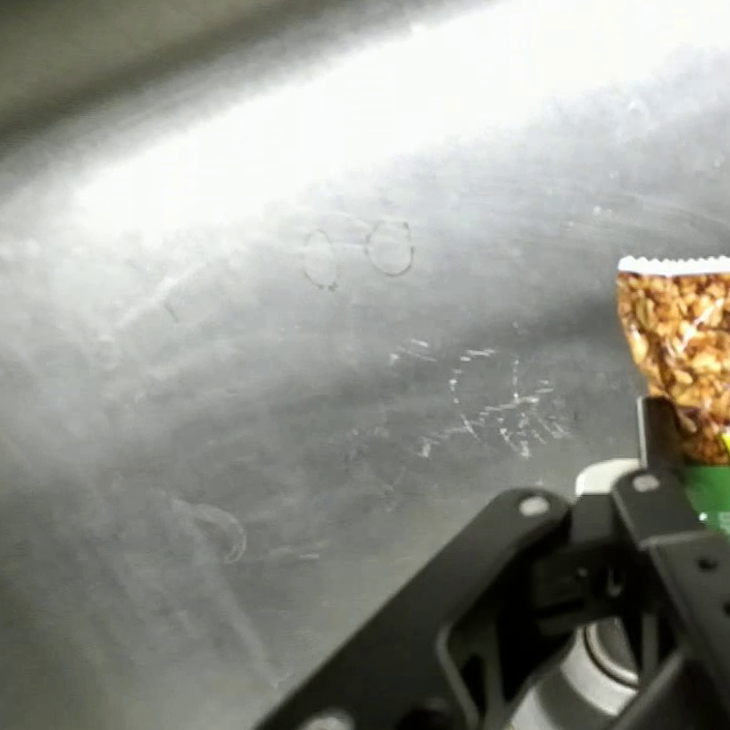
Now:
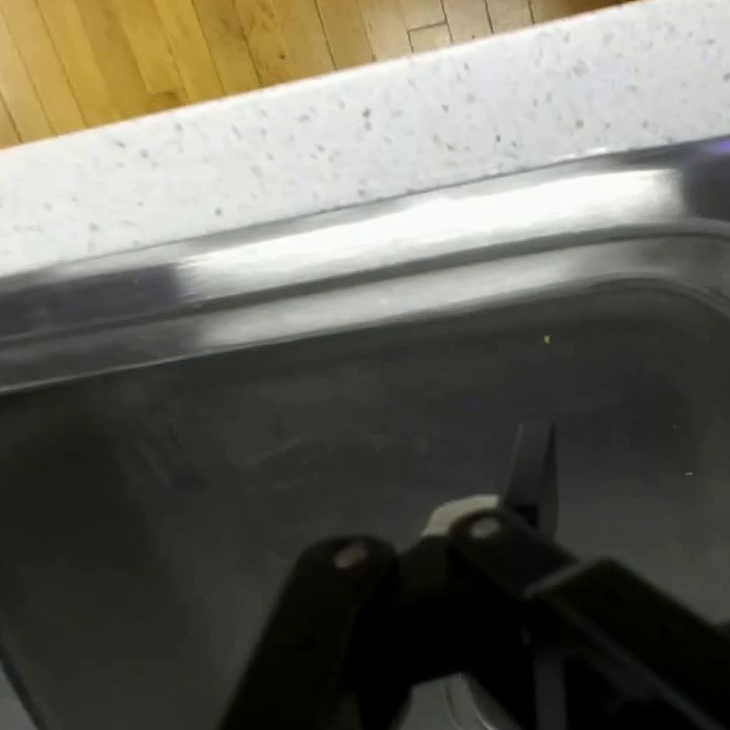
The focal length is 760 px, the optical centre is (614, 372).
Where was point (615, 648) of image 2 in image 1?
on the gripper
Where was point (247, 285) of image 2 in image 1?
out of view
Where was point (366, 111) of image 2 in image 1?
out of view
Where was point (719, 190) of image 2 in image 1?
out of view
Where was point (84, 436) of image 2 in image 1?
out of view
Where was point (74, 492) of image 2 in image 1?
out of view
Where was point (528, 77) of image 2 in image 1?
out of view
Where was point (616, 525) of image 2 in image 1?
out of view
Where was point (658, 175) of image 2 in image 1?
out of view
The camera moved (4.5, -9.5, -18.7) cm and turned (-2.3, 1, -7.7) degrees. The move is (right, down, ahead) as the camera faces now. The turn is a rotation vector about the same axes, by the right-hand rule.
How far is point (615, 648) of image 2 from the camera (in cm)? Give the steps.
Match in image 1: it moves with the camera, so can't triangulate
Depth by eye ≈ 8.4 cm
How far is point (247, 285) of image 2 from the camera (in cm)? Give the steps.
Match in image 1: out of view, so can't triangulate
Depth by eye ≈ 24.7 cm
